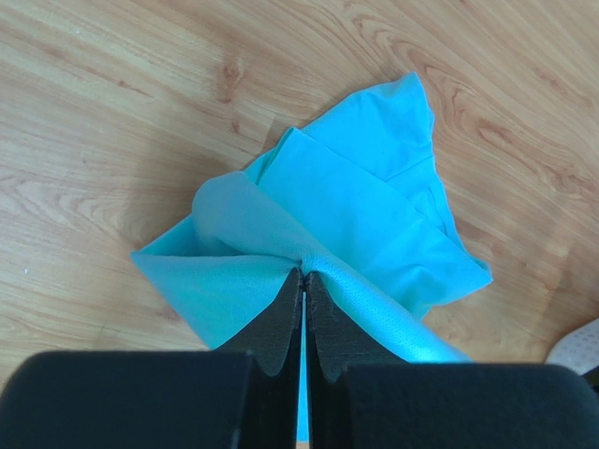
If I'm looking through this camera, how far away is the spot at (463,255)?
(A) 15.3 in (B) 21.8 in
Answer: A
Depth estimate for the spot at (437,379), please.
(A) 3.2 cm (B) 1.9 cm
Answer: A
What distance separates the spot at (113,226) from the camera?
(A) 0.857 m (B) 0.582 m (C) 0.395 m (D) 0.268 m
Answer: D
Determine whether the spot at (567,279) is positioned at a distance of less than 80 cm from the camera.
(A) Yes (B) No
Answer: A
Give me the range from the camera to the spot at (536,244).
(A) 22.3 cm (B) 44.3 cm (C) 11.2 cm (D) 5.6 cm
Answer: B
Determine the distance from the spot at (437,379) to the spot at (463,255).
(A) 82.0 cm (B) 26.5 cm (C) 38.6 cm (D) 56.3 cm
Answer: C
